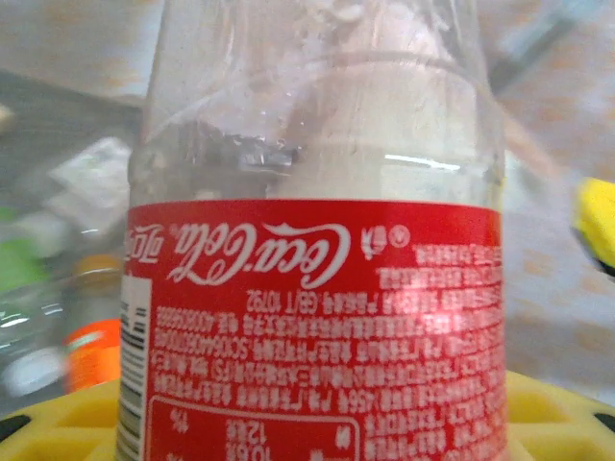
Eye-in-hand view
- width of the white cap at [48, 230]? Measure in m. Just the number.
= 0.030
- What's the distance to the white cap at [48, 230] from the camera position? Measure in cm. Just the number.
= 32.1
